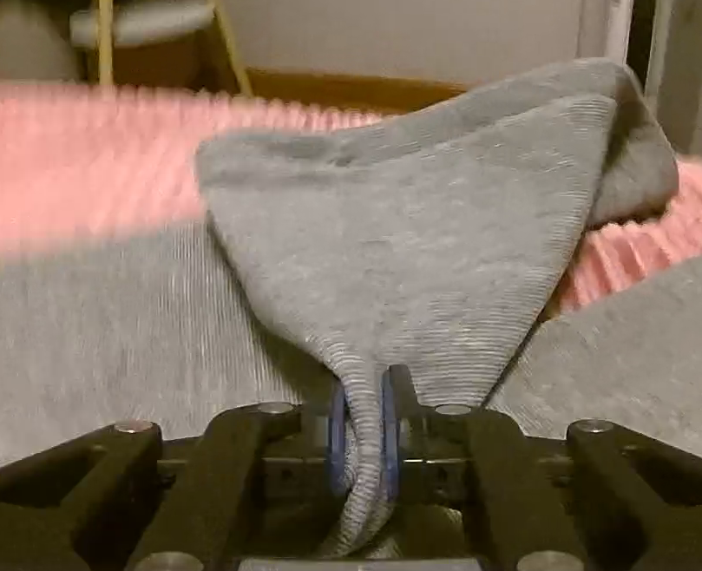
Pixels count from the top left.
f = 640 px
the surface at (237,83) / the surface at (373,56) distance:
40 cm
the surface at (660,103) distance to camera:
131 cm
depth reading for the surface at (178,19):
152 cm
